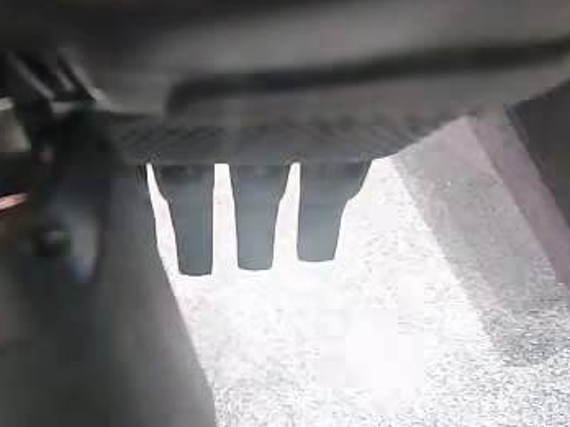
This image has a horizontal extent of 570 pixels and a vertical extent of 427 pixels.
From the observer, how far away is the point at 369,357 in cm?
54.9

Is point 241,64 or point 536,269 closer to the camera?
point 241,64

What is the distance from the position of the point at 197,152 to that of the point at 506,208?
59.3cm

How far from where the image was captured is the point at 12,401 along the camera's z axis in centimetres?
5.4

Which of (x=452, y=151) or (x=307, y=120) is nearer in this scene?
(x=307, y=120)

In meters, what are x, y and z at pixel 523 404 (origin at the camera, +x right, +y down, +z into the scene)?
(0.247, 0.200, 0.522)

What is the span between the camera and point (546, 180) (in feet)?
2.01

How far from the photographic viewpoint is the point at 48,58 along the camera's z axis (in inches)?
2.03

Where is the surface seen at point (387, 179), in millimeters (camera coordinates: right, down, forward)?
(122, -37, 633)

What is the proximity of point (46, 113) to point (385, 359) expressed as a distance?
54.1cm

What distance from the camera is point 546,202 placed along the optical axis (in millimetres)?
604

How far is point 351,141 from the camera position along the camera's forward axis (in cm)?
7.4

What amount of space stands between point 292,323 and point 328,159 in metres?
0.51

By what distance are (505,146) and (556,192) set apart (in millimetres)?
76

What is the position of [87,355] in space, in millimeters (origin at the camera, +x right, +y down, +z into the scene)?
(-24, 17, 56)

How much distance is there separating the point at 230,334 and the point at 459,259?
27.4 cm

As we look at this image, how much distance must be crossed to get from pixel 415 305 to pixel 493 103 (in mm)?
529

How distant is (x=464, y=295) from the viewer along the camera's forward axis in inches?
22.44

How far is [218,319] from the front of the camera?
0.58 meters

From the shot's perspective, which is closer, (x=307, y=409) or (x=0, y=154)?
(x=0, y=154)

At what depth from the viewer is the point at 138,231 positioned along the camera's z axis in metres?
0.06
